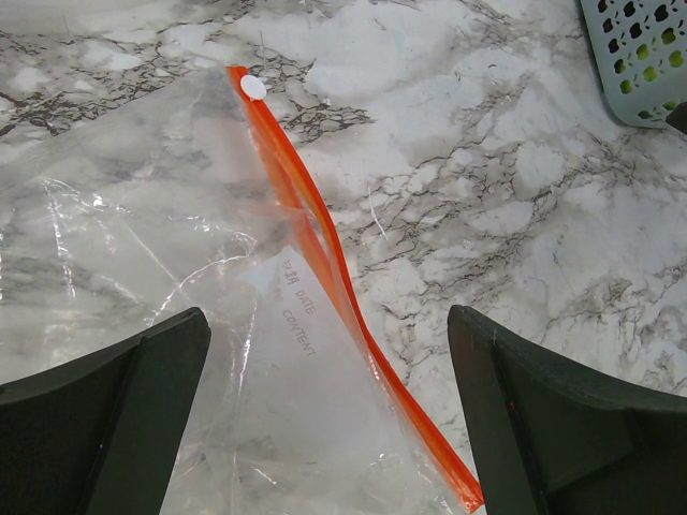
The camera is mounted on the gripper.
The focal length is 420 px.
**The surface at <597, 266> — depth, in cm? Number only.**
39.0

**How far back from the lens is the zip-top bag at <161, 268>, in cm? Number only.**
22.3

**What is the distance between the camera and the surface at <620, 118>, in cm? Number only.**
43.5

